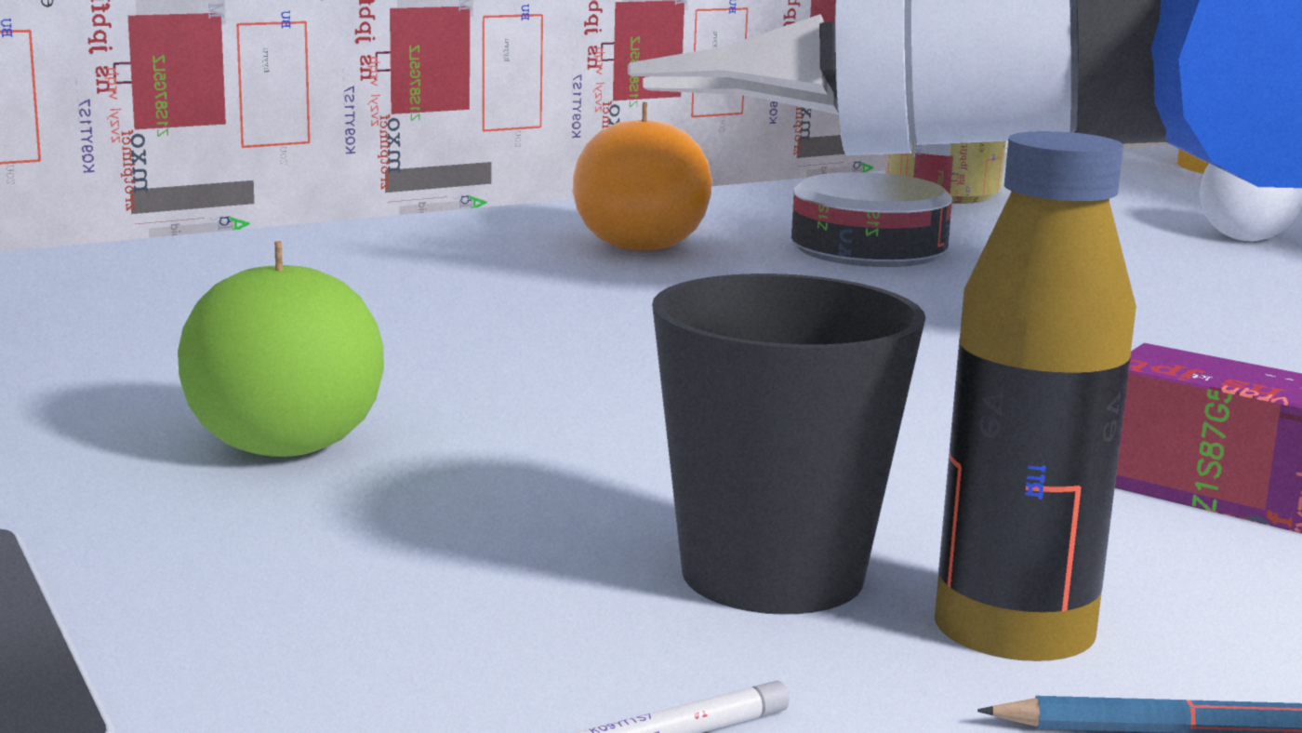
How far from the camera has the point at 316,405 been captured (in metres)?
0.586

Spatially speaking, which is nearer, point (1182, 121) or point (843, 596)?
point (843, 596)

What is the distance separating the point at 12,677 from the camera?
0.437m

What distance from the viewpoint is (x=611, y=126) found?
0.909 metres

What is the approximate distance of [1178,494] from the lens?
1.959 feet

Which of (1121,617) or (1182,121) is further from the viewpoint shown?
(1182,121)

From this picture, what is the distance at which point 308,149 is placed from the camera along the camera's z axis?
120.4 centimetres

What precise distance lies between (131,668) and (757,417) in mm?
181

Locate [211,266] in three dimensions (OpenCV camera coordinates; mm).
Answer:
(-219, -50, 864)

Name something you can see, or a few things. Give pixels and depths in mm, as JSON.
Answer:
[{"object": "cup", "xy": [781, 431], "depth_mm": 479}]

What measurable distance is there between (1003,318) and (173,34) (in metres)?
0.815

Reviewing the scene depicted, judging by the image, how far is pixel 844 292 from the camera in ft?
1.757

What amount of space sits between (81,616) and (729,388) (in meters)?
0.194

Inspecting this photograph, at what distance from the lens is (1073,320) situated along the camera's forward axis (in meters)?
0.452

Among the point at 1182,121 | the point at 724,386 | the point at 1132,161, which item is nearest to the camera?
the point at 724,386

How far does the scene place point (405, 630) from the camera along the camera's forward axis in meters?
0.487

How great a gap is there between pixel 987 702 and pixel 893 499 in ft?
0.468

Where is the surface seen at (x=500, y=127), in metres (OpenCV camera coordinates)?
(-0.111, -0.176, 1.276)
